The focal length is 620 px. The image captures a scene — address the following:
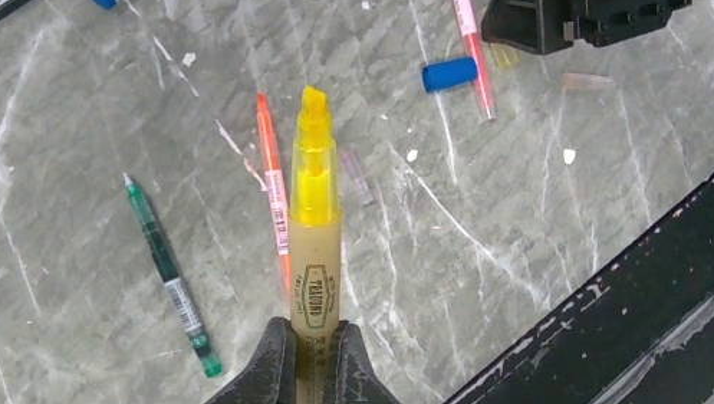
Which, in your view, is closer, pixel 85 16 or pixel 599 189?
pixel 85 16

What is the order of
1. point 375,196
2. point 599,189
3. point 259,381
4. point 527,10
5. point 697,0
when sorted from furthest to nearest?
point 697,0, point 599,189, point 375,196, point 527,10, point 259,381

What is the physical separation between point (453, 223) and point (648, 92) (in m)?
0.166

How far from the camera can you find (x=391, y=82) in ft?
1.270

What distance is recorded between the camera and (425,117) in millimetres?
390

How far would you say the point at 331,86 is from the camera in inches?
14.91

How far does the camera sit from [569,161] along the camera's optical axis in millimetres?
408

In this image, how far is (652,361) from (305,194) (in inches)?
14.36

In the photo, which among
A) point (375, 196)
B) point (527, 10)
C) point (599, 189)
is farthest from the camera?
point (599, 189)

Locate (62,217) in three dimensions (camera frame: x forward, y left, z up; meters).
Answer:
(0.338, 0.162, -0.009)

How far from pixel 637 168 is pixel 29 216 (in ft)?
1.233

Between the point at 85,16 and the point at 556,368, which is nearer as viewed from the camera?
the point at 85,16

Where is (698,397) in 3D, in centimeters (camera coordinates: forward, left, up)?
(40.8, -23.0, -13.1)

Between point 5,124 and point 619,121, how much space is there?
0.375m

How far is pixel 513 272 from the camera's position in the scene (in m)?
0.392

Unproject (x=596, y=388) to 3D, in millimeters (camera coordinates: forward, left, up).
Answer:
(395, -156, -121)

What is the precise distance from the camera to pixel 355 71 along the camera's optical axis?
38.3cm

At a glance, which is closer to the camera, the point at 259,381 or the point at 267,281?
the point at 259,381

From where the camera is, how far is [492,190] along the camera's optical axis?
395mm

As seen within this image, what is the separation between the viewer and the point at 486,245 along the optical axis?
1.279 ft

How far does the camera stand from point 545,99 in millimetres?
409

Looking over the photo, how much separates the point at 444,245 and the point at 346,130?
0.092 m

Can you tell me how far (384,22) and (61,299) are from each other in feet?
0.814
